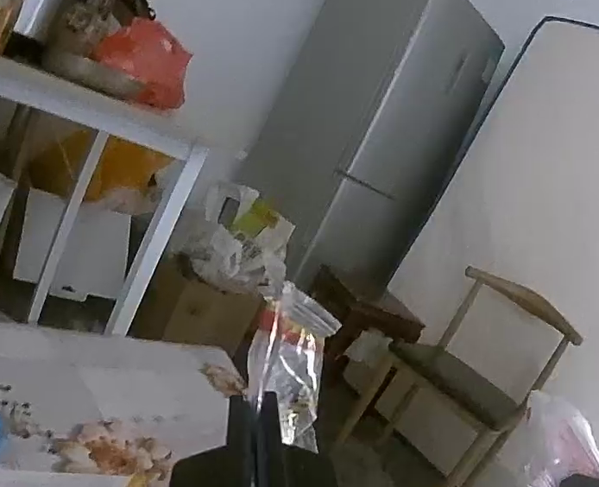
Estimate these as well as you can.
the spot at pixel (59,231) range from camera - 1.26 m.
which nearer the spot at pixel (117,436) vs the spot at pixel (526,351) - The spot at pixel (117,436).
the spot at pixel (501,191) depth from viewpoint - 1.95 m.
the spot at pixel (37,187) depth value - 1.51 m.
